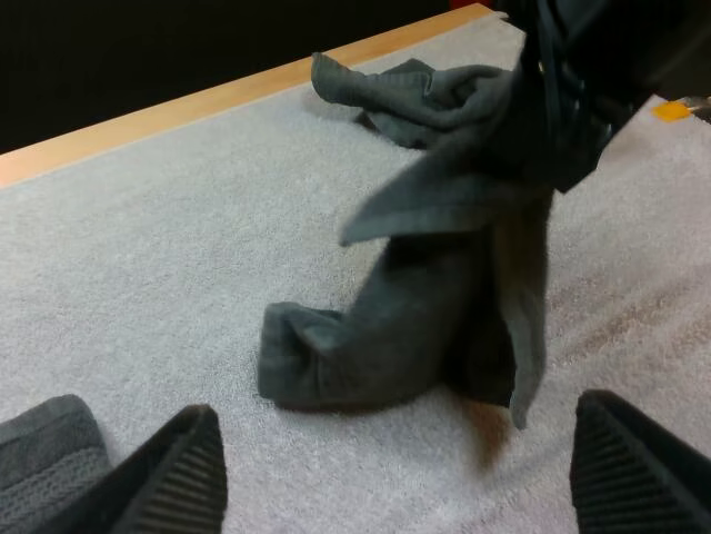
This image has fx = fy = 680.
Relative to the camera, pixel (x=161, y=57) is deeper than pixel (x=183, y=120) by 14.5 cm.
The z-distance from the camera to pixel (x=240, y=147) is 69.3 cm.
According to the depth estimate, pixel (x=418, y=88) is 65.0 cm from the camera.
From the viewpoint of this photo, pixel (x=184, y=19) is 86.1 cm away.
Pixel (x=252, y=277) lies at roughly 56.4 cm from the camera.
